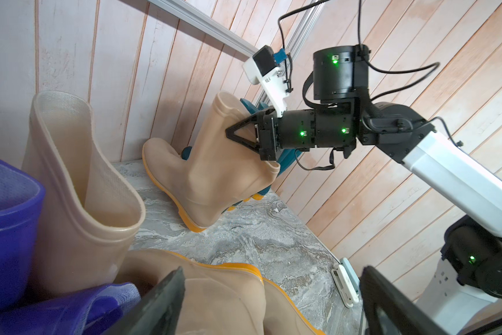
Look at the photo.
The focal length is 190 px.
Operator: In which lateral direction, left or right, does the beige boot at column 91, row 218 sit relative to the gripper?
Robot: left
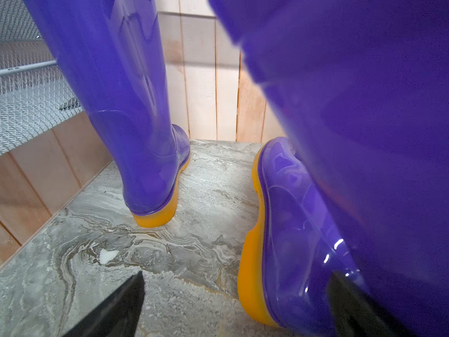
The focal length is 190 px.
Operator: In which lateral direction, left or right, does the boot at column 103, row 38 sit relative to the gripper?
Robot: left
